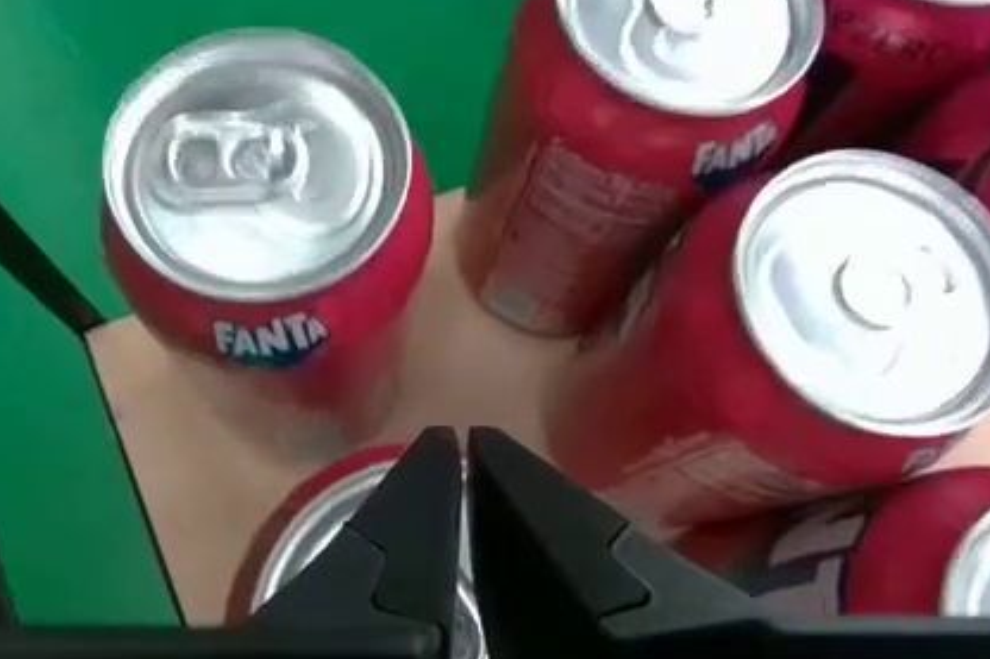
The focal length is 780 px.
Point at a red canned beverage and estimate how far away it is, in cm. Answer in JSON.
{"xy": [669, 27], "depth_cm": 15.2}
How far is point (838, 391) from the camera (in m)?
0.131
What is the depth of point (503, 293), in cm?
23.9
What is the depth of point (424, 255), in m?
0.150
